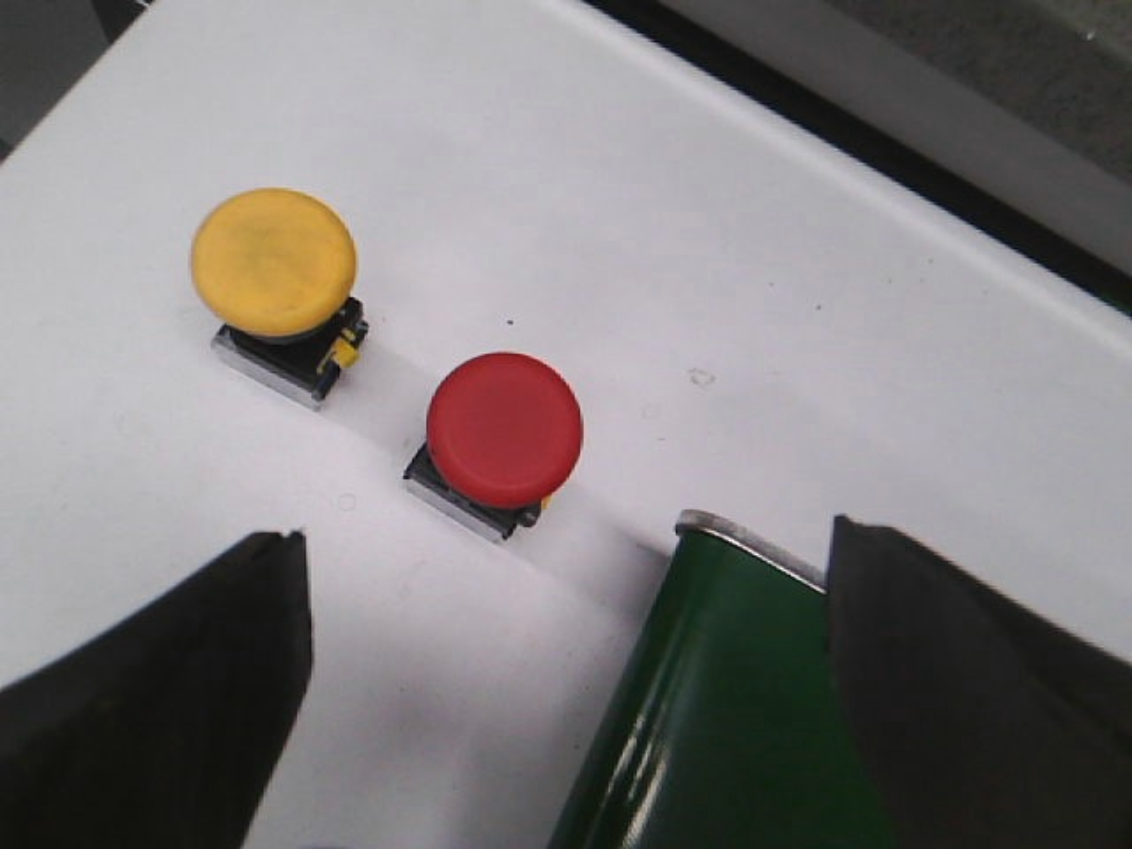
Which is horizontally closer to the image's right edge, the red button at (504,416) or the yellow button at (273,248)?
the red button
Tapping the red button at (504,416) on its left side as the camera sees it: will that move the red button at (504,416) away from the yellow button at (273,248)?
yes
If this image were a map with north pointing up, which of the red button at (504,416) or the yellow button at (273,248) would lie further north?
the yellow button
